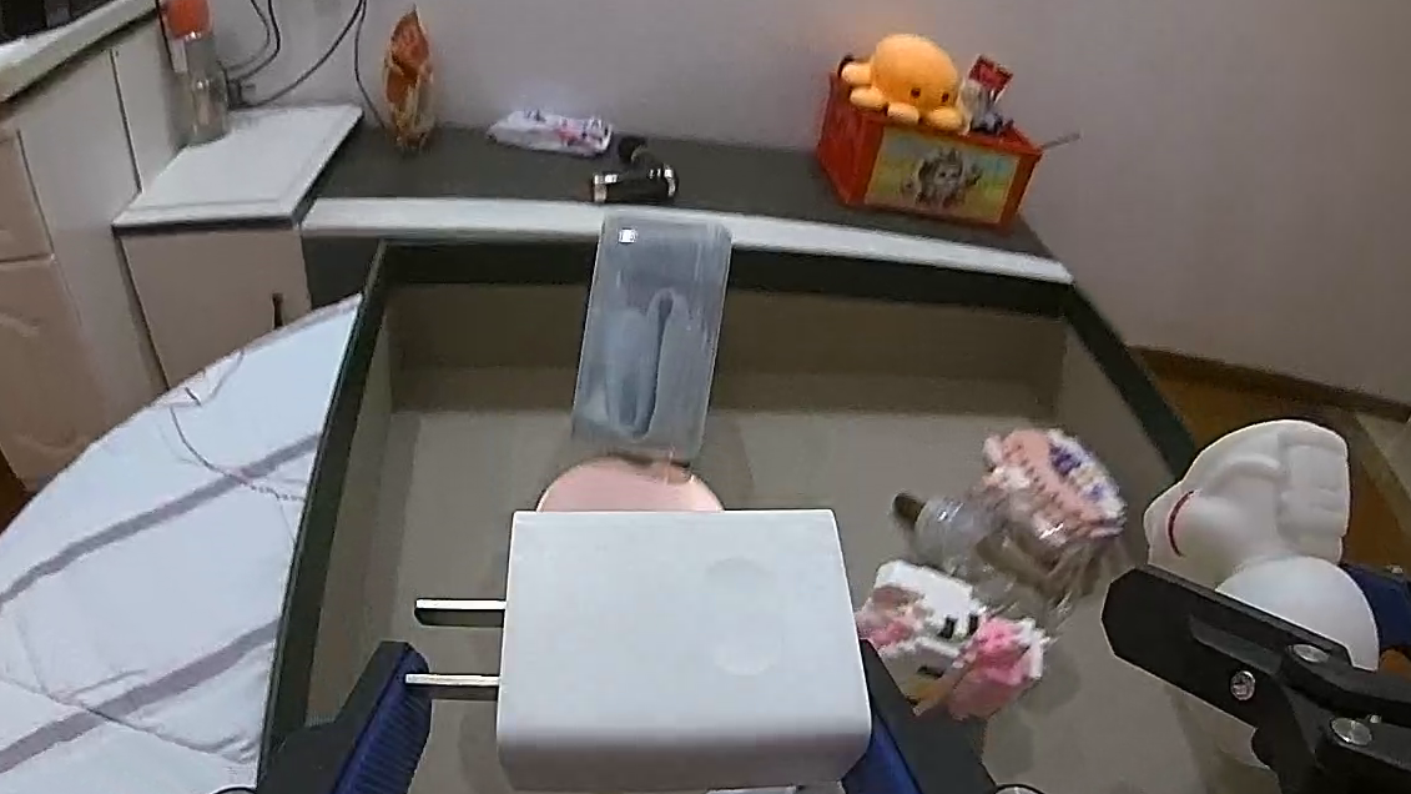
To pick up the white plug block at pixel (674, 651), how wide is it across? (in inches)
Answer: 1.9
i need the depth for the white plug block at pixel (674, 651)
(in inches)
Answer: 3.9
